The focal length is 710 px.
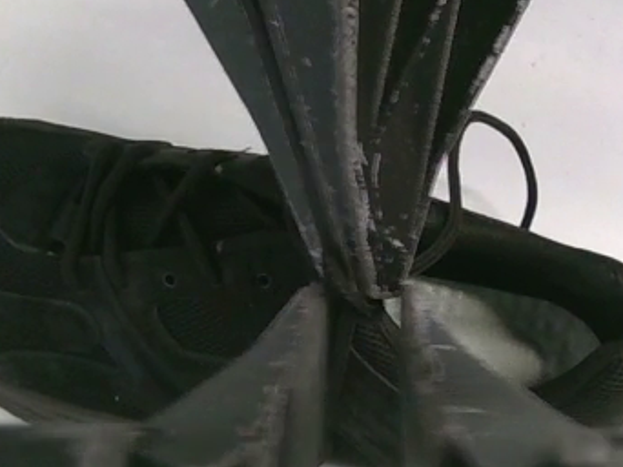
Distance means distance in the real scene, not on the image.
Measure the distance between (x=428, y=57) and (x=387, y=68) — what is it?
0.016 metres

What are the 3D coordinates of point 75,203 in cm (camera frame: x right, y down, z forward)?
(-7.4, -1.0, 23.1)

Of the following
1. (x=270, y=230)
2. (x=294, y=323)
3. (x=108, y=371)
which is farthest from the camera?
(x=108, y=371)

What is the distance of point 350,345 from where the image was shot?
0.651ft

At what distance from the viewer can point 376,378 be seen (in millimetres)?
200

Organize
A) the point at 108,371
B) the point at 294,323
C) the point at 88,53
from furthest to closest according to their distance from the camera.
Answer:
the point at 88,53
the point at 108,371
the point at 294,323

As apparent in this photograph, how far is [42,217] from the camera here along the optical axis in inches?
9.05

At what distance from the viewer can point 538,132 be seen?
346 millimetres

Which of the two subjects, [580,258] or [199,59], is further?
[199,59]

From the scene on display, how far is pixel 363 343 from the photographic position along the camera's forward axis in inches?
7.82

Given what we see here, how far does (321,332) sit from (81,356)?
0.441 feet

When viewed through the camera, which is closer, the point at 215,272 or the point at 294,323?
the point at 294,323

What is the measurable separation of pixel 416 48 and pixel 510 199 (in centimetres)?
22.0

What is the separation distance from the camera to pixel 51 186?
0.768 feet

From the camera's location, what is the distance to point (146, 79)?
33.8cm

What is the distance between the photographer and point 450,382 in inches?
3.68

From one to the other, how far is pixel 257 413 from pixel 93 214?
0.500 feet

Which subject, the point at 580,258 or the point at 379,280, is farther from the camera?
the point at 580,258

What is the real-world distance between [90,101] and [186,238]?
15.2 cm

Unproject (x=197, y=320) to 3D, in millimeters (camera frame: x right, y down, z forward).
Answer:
(-33, 25, 212)

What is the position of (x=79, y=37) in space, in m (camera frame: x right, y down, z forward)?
(-0.109, -0.093, 0.344)

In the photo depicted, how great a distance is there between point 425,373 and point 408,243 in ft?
0.161

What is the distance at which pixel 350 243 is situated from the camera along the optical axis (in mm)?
133
